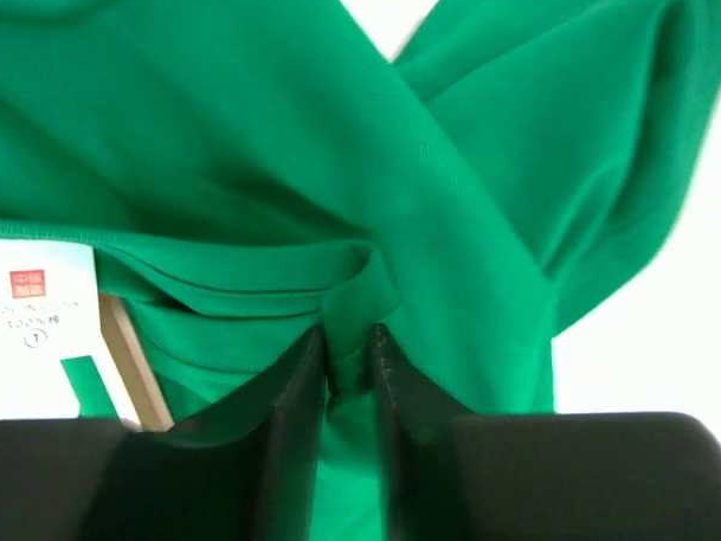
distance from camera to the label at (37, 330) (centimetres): 15.0
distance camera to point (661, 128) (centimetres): 16.0
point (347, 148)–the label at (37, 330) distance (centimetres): 11.6
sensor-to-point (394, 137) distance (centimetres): 14.2
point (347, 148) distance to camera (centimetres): 14.4
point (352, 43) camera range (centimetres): 13.9
